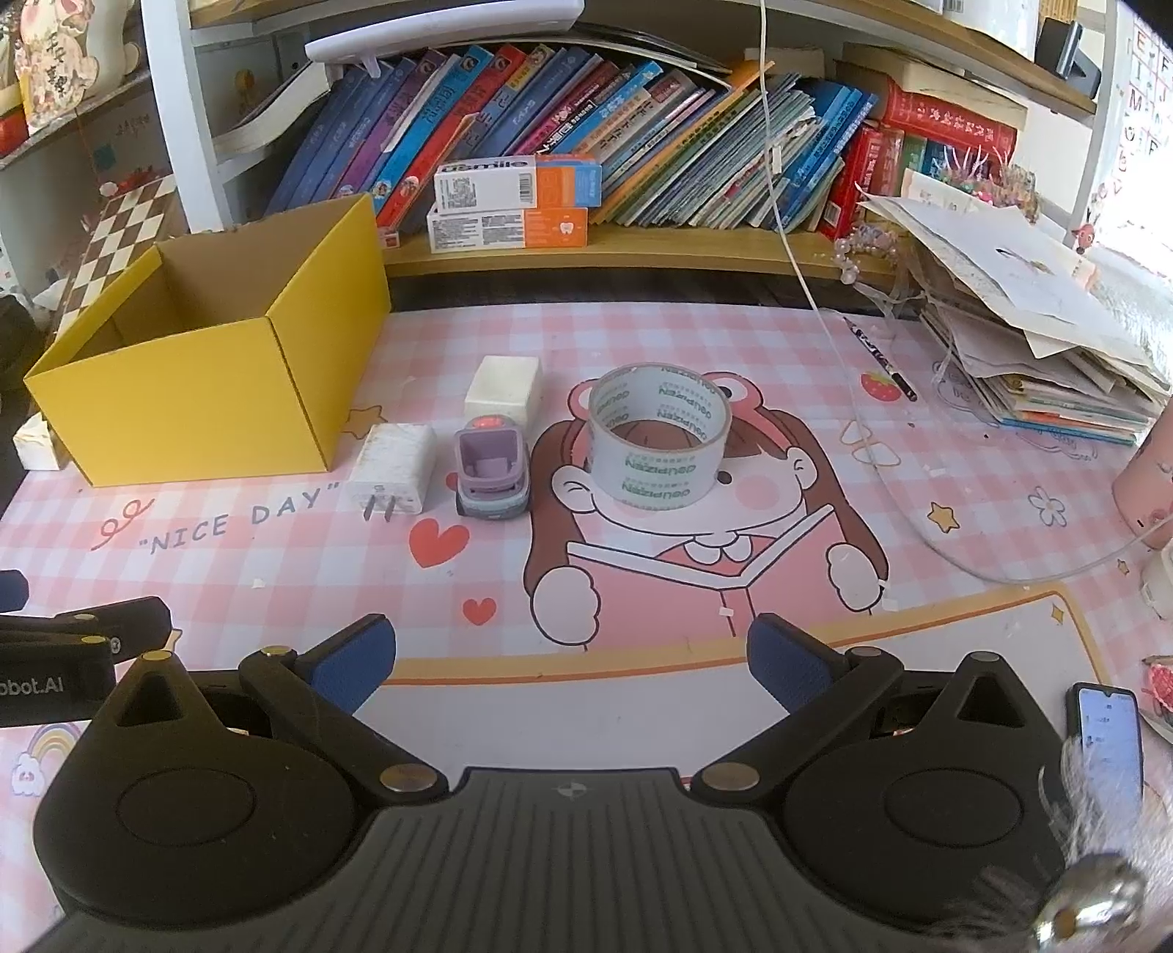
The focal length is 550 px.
> the small toy car, width
Measure in mm. Roughly is fine. Write numbers in words.
thirty-eight millimetres
> Figure out the length of the small toy car. Measure in mm. Roughly is fine. Write numbers in words.
fifty-seven millimetres
> How far into the scene is the white block seen at (506,385), counting from the camera, in mm? Roughly is fine. Write numbers in words.
three hundred forty-one millimetres
